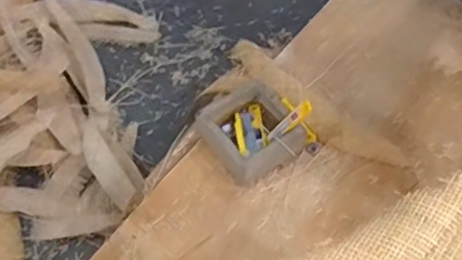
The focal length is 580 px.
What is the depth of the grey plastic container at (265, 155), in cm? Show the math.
Opposite edges: (223, 97), (279, 166)
Actual span ≈ 18.7 cm
Span in pixels = √((279 - 223)² + (166 - 97)²) = 89 px
Depth = focal length × actual span / span in pixels = 580 × 18.7 / 89 = 121.9 cm
